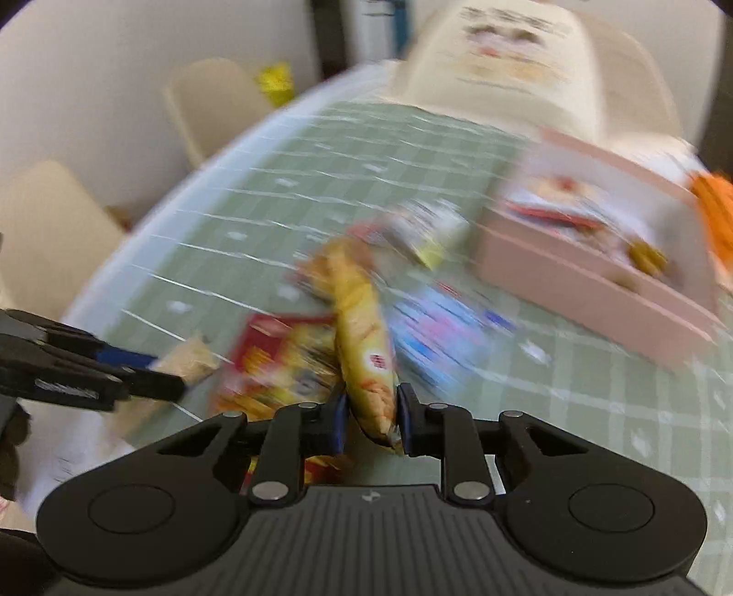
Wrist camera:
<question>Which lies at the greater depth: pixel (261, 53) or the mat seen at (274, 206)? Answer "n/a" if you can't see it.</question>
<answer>pixel (261, 53)</answer>
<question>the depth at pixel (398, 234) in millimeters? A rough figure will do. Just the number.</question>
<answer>300</answer>
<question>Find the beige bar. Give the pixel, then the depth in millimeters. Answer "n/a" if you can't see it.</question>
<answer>(192, 355), 226 mm</answer>
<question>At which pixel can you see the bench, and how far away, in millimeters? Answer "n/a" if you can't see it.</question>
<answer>n/a</answer>
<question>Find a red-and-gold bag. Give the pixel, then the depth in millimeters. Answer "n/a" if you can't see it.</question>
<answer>(279, 353), 219 mm</answer>
